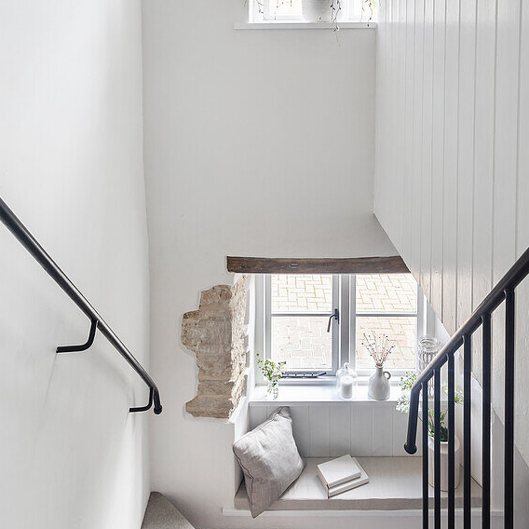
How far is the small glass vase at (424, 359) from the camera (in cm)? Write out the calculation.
Opposite edges: (429, 337), (429, 401)
Actual size ≈ 39.6 cm
Size in the image = 401 - 337 = 64 px
Focal length ≈ 690 px
Depth = focal length × actual size / size in the image = 690 × 39.6 / 64 = 426.9 cm
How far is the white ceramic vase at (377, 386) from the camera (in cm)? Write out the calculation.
Opposite edges: (379, 367), (379, 401)
Actual size ≈ 21.1 cm
Size in the image = 401 - 367 = 34 px
Depth = focal length × actual size / size in the image = 690 × 21.1 / 34 = 428.2 cm
